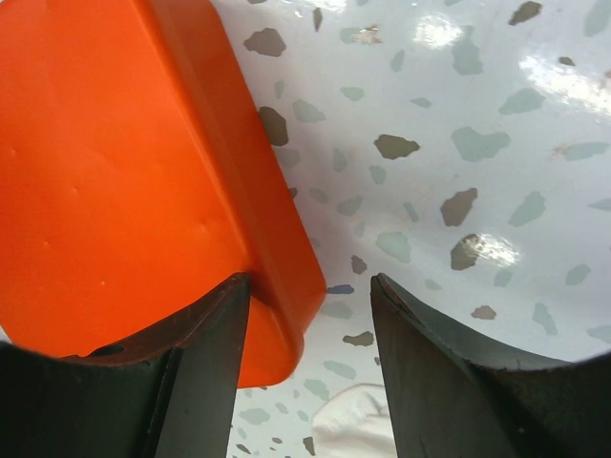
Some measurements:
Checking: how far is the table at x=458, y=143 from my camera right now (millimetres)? 161 mm.
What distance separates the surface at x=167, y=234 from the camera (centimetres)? 15.7 cm.
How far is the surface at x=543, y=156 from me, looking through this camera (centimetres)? 15.2 cm.
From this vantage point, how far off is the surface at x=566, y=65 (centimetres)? 13.8 cm.
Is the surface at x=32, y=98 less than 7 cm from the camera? No.
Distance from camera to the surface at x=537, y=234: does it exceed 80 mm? Yes.
